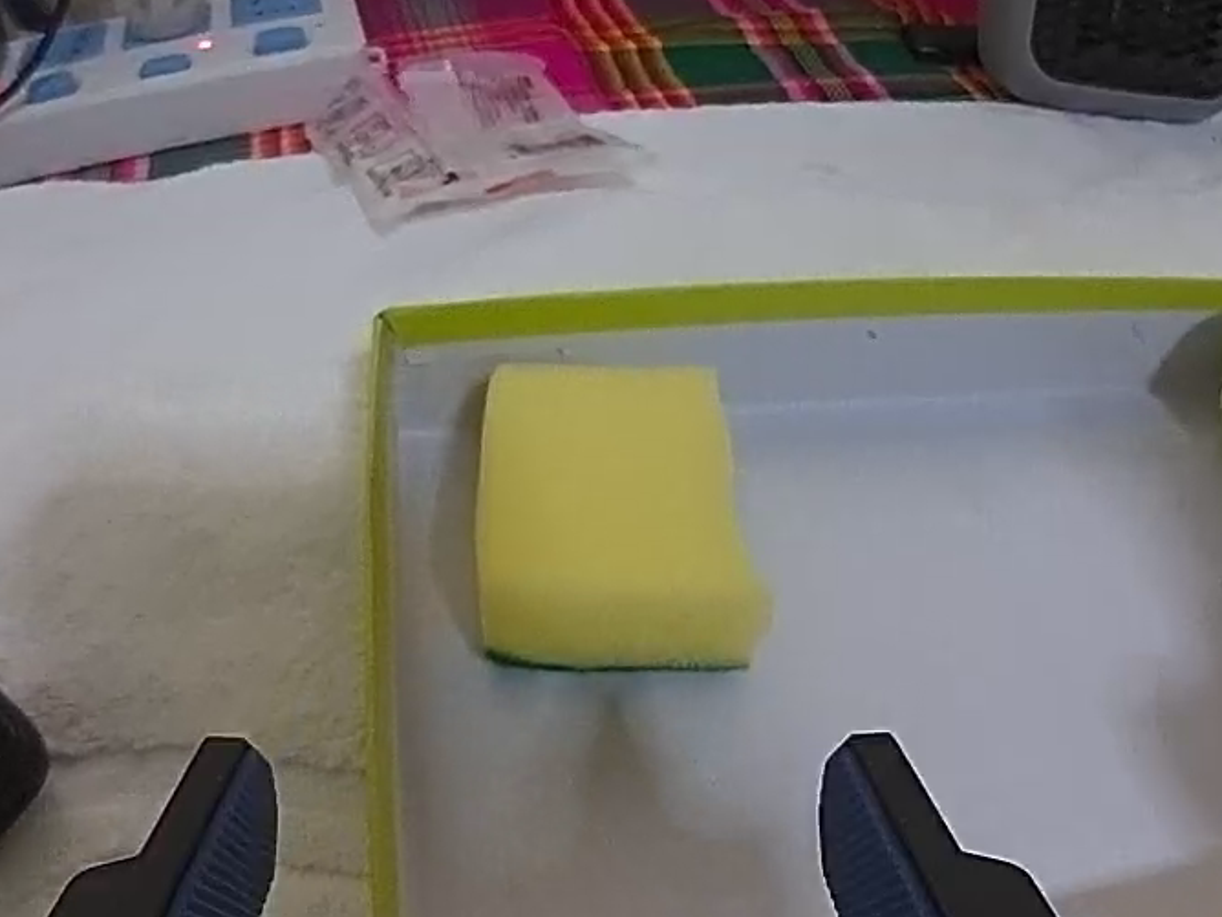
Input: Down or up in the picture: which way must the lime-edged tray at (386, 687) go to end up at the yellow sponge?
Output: Up.
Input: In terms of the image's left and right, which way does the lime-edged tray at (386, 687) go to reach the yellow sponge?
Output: Right.
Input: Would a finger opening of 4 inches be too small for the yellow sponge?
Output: No.
